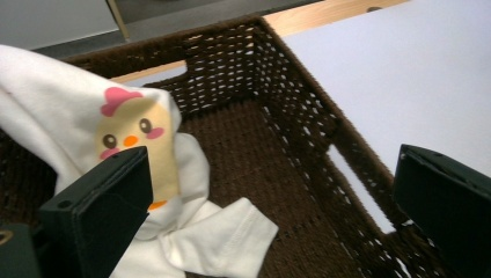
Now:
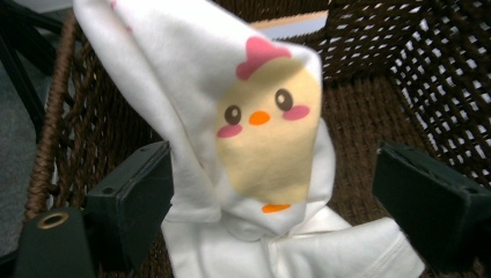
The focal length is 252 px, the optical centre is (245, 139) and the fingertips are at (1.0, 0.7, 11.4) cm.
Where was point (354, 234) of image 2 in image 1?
[221, 214]
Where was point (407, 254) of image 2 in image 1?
[260, 220]
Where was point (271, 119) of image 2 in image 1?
[139, 140]
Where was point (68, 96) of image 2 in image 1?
out of view
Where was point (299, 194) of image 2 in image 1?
[171, 191]
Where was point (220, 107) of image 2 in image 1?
[97, 137]
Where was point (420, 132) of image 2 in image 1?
[278, 135]
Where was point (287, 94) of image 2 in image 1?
[147, 121]
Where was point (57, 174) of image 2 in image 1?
out of view
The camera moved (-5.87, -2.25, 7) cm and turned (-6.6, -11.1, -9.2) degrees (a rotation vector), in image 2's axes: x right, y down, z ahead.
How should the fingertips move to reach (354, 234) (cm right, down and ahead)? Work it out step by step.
Same point in image 1: (221, 214)
Lens distortion: small
Without the rotation = (221, 214) rotated by (6.6, 11.1, 9.2) degrees = (261, 182)
Shift in x = 261 − 354 = -93 px
Pixels from centre = 261 − 245 = 16 px
Depth = (focal length × move right − pixels from centre × move ahead) / shift = (252 × (-5.87) − 16 × 7) / (-93) = (-1479.24 − 112) / (-93) = -1591.24 / (-93) = 17.1 cm
Right of the camera = (x − centre x) × depth / focal length = (354 − 245) × 17.1 / 252 = 7.4 cm
Down from the camera = (y − centre y) × depth / focal length = (234 − 139) × 17.1 / 252 = 6.4 cm
From the fingertips = (right, down, depth) − fingertips = (7.4, 6.4, 17.1) − (1.0, 0.7, 11.4) = (6.4, 5.7, 5.7) cm
Between the fingers? no
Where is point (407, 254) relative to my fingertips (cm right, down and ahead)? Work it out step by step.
Same point in image 1: (260, 220)
Lens distortion: small
Without the rotation = (260, 220) rotated by (6.6, 11.1, 9.2) degrees = (298, 196)
Shift in x = 298 − 407 = -109 px
Pixels from centre = 298 − 245 = 53 px
Depth = (focal length × move right − pixels from centre × move ahead) / shift = (252 × (-5.87) − 53 × 7) / (-109) = (-1479.24 − 371) / (-109) = -1850.24 / (-109) = 17.0 cm
Right of the camera = (x − centre x) × depth / focal length = (407 − 245) × 17.0 / 252 = 10.9 cm
Down from the camera = (y − centre y) × depth / focal length = (254 − 139) × 17.0 / 252 = 7.8 cm
From the fingertips = (right, down, depth) − fingertips = (10.9, 7.8, 17.0) − (1.0, 0.7, 11.4) = (9.9, 7.1, 5.6) cm
Between the fingers? no
